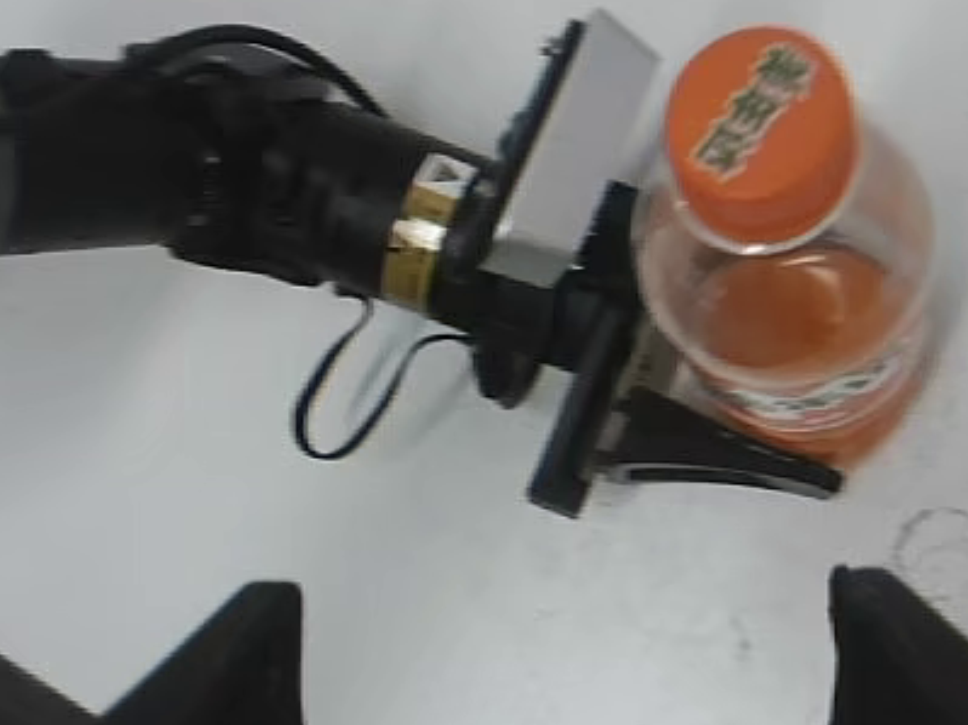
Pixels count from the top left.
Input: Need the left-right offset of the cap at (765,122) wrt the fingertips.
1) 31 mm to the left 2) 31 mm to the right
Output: 2
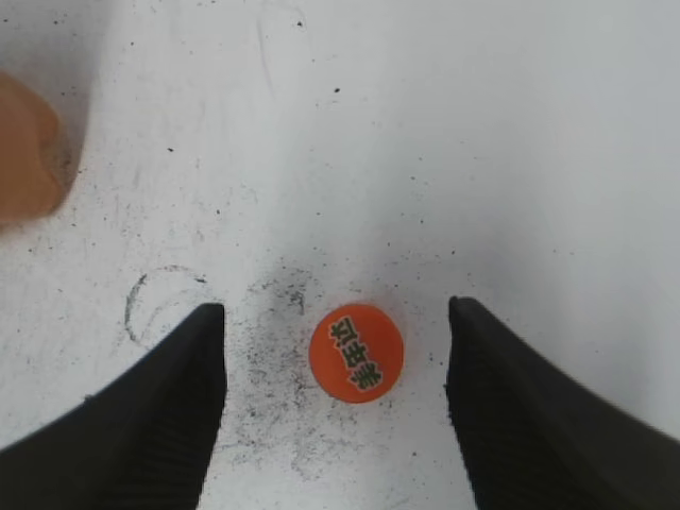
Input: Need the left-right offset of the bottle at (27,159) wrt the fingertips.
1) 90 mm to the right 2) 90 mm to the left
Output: 2
